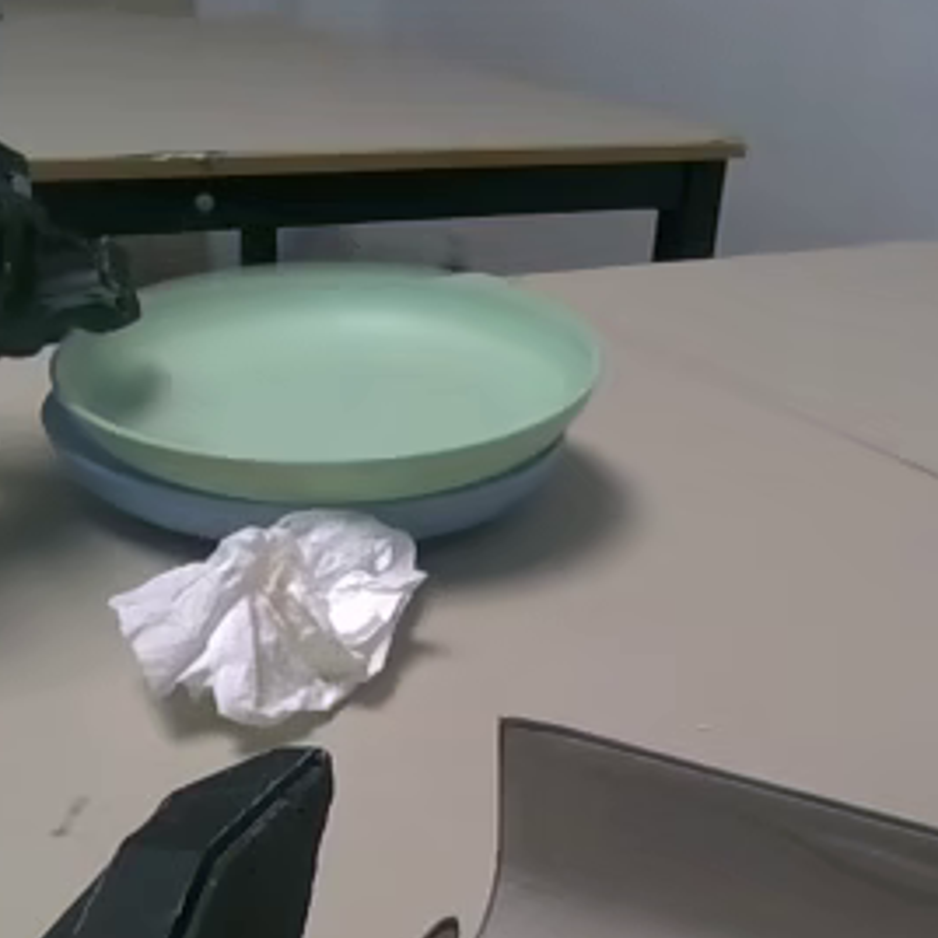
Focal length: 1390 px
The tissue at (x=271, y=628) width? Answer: approx. 54 mm
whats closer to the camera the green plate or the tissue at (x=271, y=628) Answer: the tissue
